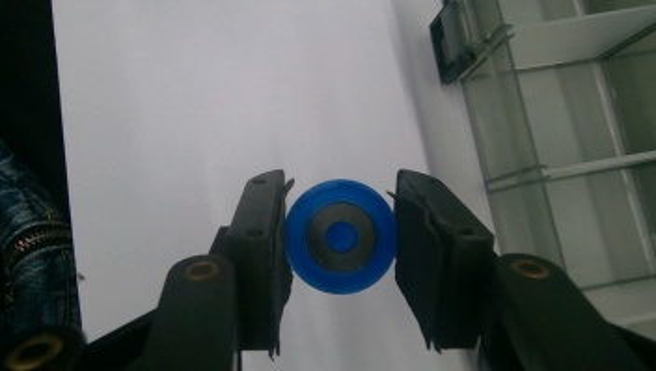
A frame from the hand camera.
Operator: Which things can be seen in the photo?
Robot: A black gripper, a round blue object, a white surface, denim clothing and a clear divided case
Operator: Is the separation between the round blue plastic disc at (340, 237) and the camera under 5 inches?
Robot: Yes.
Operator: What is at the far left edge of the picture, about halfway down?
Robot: It is blue denim clothing with a zipper.
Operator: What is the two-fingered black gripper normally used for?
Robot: It is used for grasping and holding objects.
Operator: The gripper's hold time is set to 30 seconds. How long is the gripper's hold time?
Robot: The hold time is 30 seconds.
